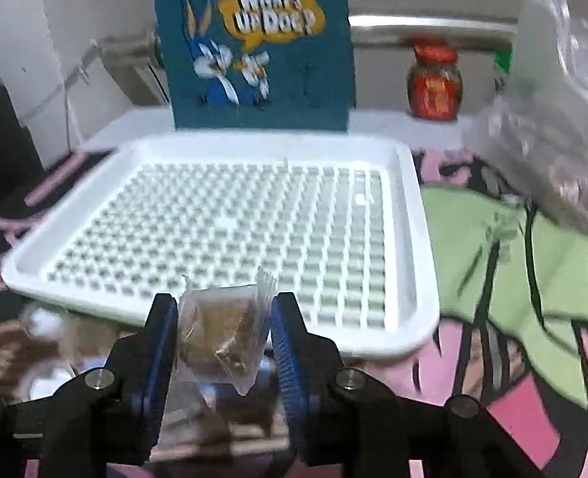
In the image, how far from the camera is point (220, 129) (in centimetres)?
54.8

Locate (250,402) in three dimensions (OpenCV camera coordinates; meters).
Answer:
(-0.022, 0.095, 0.211)

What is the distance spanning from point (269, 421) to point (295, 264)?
0.397 feet

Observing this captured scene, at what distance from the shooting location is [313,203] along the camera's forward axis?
0.349 m

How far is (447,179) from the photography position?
0.390 meters

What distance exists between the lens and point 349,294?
0.261 meters

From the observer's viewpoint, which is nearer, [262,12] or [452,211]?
[452,211]

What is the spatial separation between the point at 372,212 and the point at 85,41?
563 millimetres

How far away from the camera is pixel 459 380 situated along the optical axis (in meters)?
0.212

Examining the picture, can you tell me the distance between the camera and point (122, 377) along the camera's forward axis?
73 mm

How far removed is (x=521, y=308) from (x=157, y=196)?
0.345 meters

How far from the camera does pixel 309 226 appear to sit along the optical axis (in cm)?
32.2

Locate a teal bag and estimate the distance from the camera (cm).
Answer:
(257, 34), 47.0 cm

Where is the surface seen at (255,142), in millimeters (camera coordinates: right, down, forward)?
(-41, -105, 413)

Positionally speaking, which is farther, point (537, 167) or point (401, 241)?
point (537, 167)

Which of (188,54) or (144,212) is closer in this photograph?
(144,212)

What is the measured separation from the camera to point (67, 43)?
49.4cm

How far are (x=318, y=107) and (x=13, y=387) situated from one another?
47.4cm
